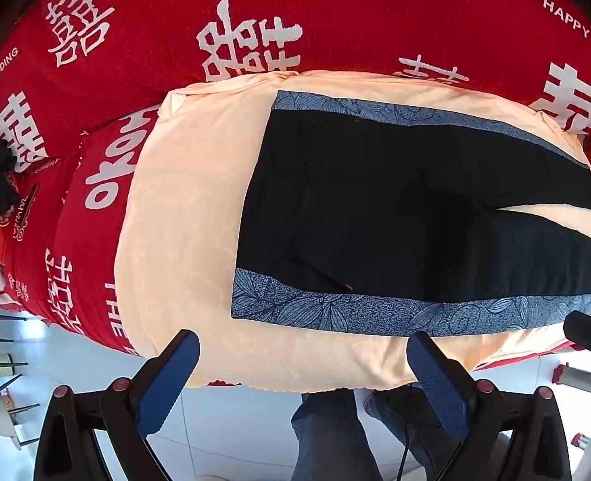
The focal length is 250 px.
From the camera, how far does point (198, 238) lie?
0.167 m

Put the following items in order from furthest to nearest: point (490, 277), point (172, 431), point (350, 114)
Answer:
point (172, 431) > point (350, 114) > point (490, 277)

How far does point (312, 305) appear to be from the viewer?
0.467 feet

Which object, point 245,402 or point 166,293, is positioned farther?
point 245,402

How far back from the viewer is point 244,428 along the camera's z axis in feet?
2.062

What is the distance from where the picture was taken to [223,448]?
616 millimetres

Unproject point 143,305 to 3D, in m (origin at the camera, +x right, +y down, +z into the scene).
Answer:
(-0.116, 0.047, 0.160)

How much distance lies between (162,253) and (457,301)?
0.208 metres

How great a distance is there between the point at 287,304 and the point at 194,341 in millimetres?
60

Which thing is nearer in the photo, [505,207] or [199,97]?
[505,207]

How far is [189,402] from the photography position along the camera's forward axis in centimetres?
65.7

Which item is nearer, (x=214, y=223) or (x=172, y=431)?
(x=214, y=223)

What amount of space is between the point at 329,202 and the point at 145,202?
148mm

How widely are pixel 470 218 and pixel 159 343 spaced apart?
249 millimetres

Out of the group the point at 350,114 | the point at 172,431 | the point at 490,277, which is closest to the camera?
the point at 490,277

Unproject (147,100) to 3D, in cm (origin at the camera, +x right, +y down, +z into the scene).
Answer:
(-17.6, -17.2, 22.9)

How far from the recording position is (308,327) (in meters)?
0.141

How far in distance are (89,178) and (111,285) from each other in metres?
0.148

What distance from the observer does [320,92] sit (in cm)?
21.2

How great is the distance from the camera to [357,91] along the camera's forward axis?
8.38 inches

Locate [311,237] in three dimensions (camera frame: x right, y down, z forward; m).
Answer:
(0.009, -0.002, 0.151)

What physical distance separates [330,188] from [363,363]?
0.381ft

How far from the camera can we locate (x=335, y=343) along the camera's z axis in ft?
0.471
